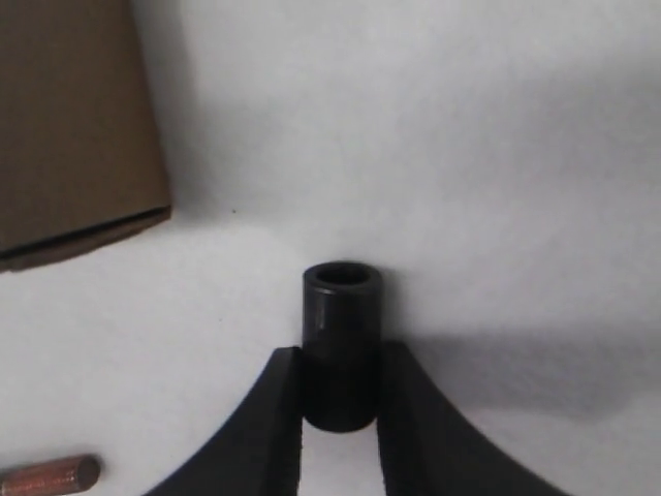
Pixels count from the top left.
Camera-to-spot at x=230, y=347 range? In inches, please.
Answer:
5.5 inches
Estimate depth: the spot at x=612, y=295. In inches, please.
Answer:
4.3 inches
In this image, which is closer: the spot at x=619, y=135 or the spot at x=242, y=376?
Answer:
the spot at x=619, y=135
